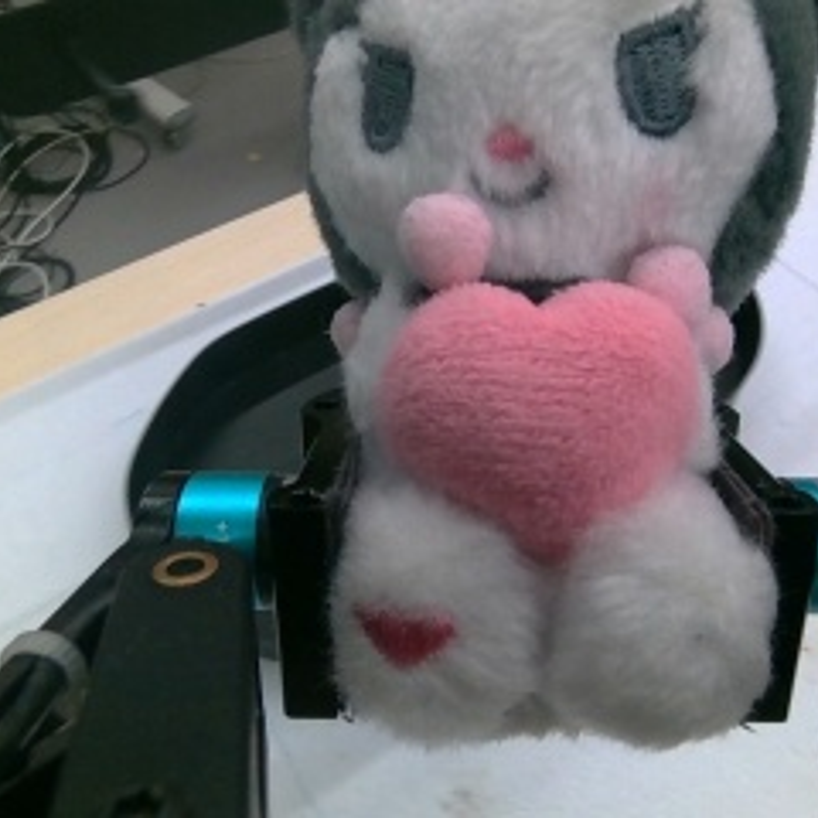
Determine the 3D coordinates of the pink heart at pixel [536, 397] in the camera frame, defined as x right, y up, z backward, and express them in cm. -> (0.7, 0.1, -5.2)
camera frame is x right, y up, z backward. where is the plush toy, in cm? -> (0.9, 2.1, -5.9)
